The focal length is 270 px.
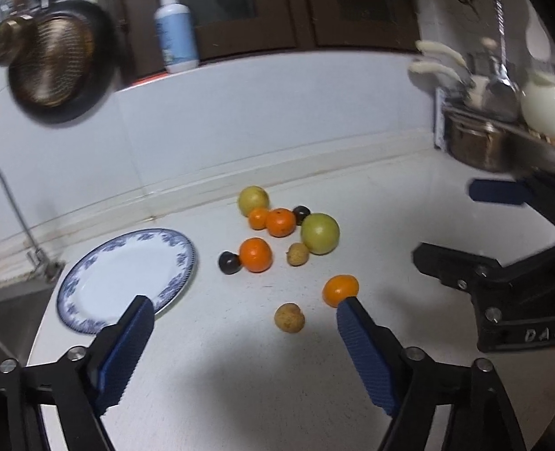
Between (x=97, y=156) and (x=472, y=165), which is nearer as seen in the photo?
(x=97, y=156)

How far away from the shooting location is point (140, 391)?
0.612 feet

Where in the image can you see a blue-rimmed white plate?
(90,280)

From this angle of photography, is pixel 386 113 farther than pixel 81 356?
Yes

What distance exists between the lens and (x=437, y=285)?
0.260 metres

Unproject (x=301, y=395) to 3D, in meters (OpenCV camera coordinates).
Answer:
(0.023, 0.134, 0.184)

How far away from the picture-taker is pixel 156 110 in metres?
0.395

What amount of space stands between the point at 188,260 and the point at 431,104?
0.682 meters

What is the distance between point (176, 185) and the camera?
0.469m

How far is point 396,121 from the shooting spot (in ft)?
1.859

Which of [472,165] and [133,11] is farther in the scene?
[472,165]

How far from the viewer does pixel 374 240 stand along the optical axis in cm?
34.4

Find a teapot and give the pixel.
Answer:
(548, 104)

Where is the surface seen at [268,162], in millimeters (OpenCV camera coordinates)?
(-15, -119, 505)

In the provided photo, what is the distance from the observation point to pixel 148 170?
0.440 meters

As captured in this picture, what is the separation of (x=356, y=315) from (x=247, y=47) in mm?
530

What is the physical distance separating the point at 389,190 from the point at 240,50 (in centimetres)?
38.9

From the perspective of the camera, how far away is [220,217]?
43.9cm

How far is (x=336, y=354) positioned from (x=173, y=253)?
9.97 inches
